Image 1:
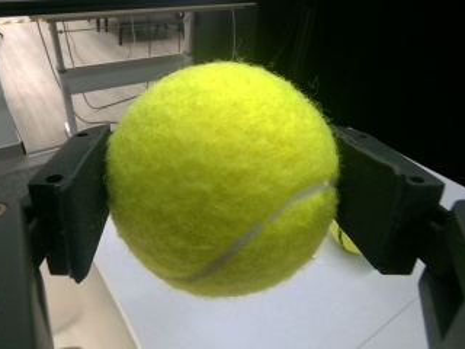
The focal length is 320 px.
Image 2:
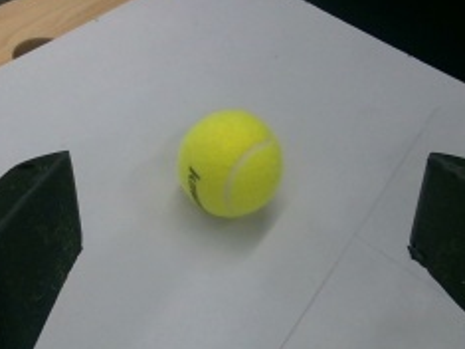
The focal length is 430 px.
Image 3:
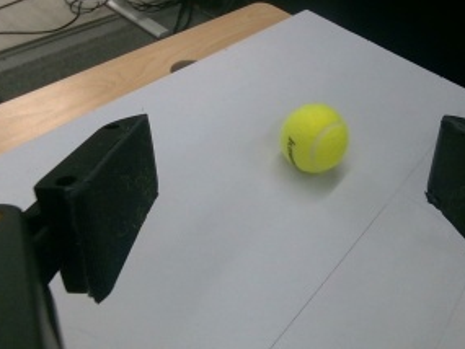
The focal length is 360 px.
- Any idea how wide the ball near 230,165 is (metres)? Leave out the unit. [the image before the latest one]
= 0.062
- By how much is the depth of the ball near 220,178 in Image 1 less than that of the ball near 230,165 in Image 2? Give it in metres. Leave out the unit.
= 0.169
